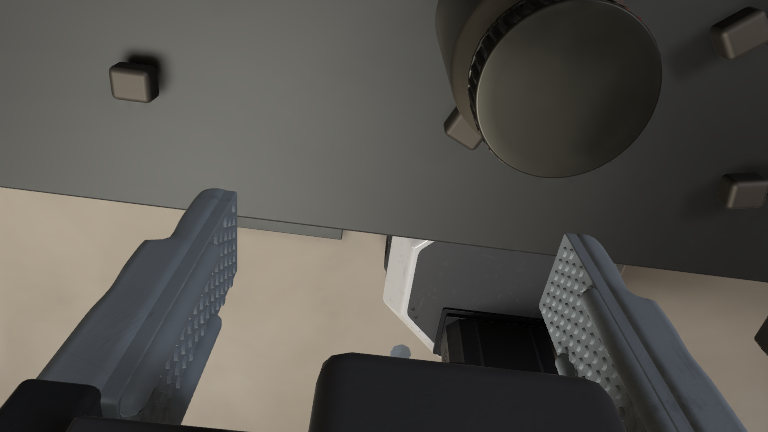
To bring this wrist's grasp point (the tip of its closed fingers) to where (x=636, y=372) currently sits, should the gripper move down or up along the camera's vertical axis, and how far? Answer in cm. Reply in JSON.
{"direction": "down", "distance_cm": 2.1}

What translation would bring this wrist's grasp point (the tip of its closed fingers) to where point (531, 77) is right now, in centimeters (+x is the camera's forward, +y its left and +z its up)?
(2.2, -4.7, 5.8)

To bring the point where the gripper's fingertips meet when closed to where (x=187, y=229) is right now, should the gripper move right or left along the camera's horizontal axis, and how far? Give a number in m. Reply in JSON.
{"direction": "left", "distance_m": 0.052}

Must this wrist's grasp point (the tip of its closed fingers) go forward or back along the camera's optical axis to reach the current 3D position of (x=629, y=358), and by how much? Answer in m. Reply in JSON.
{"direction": "back", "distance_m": 0.048}

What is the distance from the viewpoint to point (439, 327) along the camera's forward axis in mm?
1114

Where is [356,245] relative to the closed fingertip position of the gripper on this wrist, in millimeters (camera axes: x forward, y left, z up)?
(1166, 73, -64)

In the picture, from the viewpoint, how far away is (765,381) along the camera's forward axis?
4.970 ft

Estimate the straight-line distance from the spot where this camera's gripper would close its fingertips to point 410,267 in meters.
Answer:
0.898

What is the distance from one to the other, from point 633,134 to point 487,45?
62 mm

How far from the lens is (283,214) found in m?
0.399

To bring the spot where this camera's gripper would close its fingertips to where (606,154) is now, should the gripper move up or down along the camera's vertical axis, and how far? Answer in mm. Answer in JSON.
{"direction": "up", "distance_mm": 33}

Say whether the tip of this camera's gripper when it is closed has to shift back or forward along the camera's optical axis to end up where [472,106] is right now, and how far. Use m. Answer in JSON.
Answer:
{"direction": "forward", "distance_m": 0.031}

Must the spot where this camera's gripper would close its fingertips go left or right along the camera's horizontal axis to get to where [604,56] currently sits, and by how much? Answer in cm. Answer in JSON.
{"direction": "right", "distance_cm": 7.0}

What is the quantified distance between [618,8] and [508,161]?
0.061m

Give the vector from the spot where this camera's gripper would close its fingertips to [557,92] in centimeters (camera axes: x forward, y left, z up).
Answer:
(2.5, -5.7, 5.4)

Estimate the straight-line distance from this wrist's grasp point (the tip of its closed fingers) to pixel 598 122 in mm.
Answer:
90

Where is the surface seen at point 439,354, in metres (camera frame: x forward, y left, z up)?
(1.137, -0.121, -0.301)

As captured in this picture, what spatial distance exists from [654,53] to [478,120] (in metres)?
0.061

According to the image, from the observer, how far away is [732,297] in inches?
53.85

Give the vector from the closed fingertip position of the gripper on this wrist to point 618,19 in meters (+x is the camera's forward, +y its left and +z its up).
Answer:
(0.012, -0.072, 0.075)
